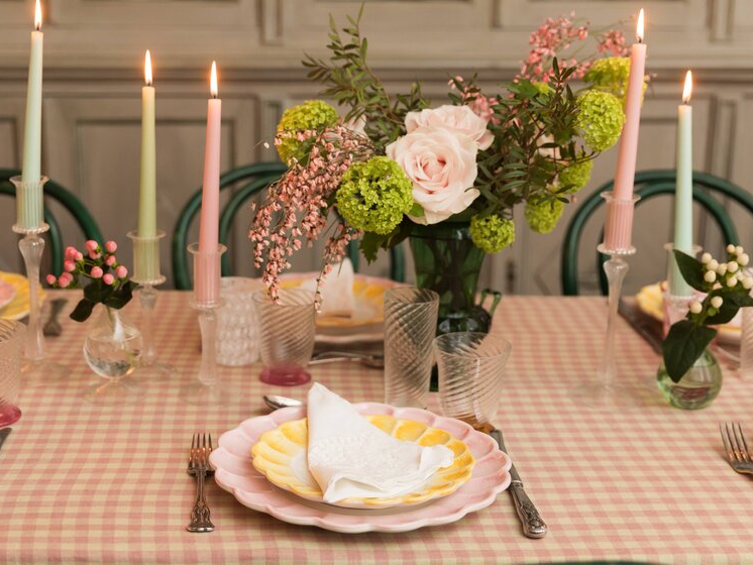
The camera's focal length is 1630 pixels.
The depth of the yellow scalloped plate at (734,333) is 2.00 m.
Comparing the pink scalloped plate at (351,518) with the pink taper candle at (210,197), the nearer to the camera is the pink scalloped plate.
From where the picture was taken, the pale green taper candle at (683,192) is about 1.82 m away.
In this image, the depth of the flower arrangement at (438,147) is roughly 1.73 m.
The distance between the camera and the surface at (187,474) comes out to 1.60 m.
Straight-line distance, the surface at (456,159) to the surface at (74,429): 0.49 m.
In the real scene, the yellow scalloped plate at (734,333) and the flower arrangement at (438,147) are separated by 0.50 m, point to point.
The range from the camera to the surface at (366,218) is 1.68 m.
